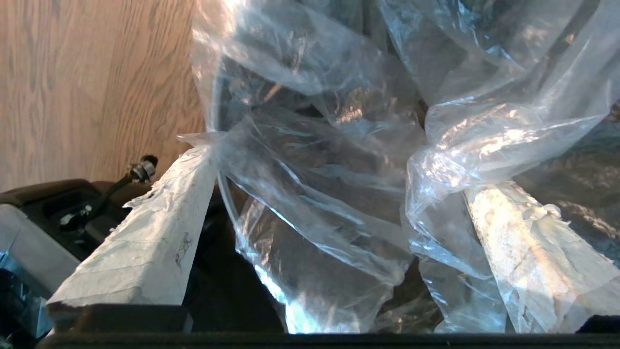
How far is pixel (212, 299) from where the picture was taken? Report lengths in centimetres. Looks like 38 cm.
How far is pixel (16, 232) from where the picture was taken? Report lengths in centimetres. Looks like 35 cm.
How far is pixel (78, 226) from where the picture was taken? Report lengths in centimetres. Looks like 36 cm.
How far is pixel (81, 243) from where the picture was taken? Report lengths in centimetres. Looks like 35 cm.
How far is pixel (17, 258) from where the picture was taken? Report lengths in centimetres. Looks like 38 cm.
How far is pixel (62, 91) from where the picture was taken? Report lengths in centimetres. Looks like 62 cm.
